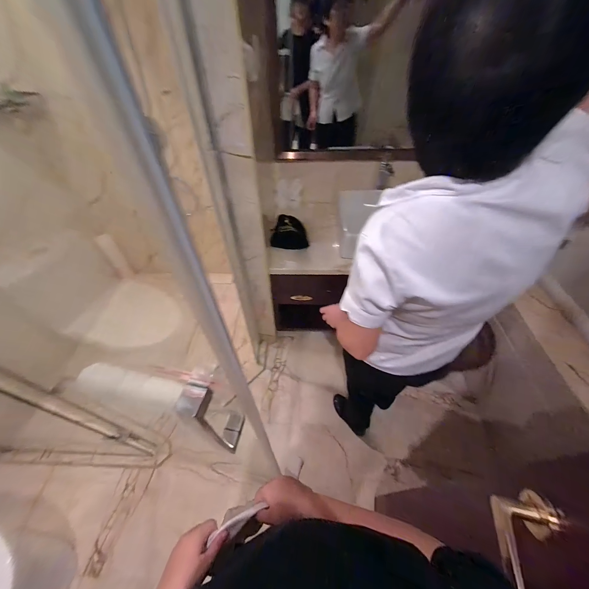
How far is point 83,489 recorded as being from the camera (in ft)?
4.220

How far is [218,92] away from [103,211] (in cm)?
151.2

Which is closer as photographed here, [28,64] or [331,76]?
[28,64]

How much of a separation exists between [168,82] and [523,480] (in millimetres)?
2056

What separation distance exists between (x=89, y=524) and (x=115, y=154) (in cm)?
208.0

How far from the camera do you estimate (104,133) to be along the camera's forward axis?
1.585 meters

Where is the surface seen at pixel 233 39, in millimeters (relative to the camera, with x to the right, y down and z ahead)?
(-152, -637, 635)

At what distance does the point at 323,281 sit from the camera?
4.702 ft

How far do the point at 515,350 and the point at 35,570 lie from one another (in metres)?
2.395

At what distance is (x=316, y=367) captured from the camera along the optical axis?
161.2 centimetres

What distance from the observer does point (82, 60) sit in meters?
1.500

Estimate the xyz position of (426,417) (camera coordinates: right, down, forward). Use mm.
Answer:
(721, 673, 1389)

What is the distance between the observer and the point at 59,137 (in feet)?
4.806

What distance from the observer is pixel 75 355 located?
1801 millimetres

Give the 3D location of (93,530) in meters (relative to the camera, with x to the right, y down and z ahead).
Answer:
(-0.941, 1.108, 1.192)

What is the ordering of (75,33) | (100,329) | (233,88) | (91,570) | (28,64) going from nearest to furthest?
(233,88) → (91,570) → (28,64) → (75,33) → (100,329)

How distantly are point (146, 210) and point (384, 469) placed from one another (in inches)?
93.17

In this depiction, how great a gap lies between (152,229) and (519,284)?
7.738ft

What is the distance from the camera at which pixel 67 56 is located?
1.405m

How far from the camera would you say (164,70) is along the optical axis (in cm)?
111.6

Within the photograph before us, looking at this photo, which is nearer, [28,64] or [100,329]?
[28,64]

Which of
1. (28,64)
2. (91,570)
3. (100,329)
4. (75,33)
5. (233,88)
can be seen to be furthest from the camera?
(100,329)
